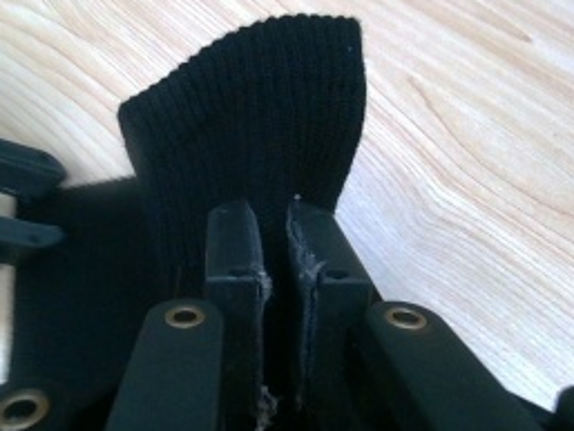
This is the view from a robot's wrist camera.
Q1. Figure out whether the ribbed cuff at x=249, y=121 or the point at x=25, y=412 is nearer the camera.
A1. The point at x=25, y=412.

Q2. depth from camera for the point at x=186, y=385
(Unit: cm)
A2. Around 5.8 cm.

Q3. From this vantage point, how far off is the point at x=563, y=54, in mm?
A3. Around 243 mm.

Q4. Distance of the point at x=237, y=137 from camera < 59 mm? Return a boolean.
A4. False

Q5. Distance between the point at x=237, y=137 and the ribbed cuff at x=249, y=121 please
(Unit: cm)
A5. Around 0.4 cm.

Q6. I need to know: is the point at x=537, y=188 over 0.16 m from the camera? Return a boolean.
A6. True

